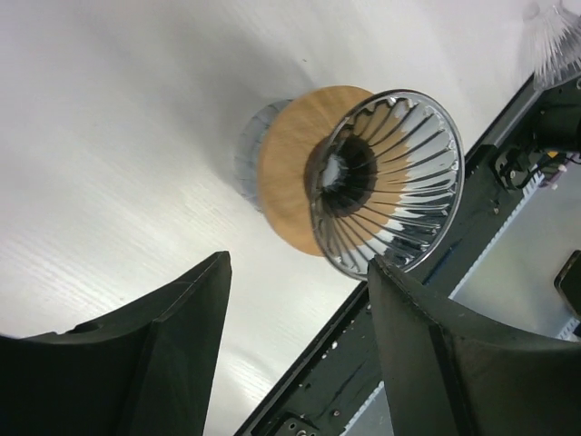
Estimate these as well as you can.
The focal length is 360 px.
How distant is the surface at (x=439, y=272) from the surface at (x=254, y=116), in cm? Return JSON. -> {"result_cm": 33.0}
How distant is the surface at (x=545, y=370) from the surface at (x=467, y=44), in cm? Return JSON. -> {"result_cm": 45.1}
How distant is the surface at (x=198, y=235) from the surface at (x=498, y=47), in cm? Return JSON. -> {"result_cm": 41.6}
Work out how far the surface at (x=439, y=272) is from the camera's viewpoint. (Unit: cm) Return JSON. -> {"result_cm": 48.1}
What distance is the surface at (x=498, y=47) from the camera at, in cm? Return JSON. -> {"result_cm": 42.6}
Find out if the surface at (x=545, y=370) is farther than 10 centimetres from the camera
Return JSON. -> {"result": false}
